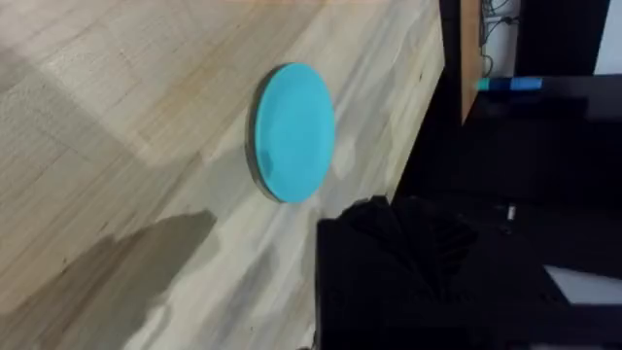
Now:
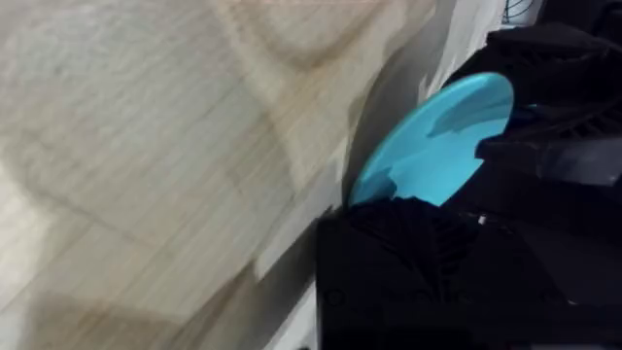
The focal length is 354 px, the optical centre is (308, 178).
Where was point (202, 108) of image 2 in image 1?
[115, 100]
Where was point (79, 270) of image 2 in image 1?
[64, 169]
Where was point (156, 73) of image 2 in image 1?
[86, 85]
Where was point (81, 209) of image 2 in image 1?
[61, 142]
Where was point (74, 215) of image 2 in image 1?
[58, 144]
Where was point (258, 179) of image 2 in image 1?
[164, 139]
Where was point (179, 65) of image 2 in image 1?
[97, 81]
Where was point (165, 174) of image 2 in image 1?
[100, 130]
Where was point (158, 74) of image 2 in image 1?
[87, 85]
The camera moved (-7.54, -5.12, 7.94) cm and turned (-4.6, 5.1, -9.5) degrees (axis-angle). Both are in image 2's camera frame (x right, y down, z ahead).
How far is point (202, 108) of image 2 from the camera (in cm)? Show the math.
In image 1: (115, 100)
Lens distortion: small
Corrected for the turn = (115, 100) rotated by (4.6, -5.1, 9.5) degrees = (86, 28)
Disparity in x = 86 - 202 = -116 px
Pixels from centre = 86 - 308 = -222 px
Depth = (focal length * move right - pixels from centre * move ahead) / disparity = (354 * (-7.54) - (-222) * 7.94) / (-116) = (-2669.16 - (-1762.68)) / (-116) = -906.48 / (-116) = 7.8 cm
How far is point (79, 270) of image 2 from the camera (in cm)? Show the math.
In image 1: (64, 169)
Lens distortion: small
Corrected for the turn = (64, 169) rotated by (4.6, -5.1, 9.5) degrees = (19, 93)
Disparity in y = 93 - 270 = -177 px
Pixels from centre = 93 - 178 = -85 px
Depth = (focal length * move down - pixels from centre * move ahead) / disparity = (354 * (-5.12) - (-85) * 7.94) / (-177) = (-1812.48 - (-674.9)) / (-177) = -1137.58 / (-177) = 6.4 cm
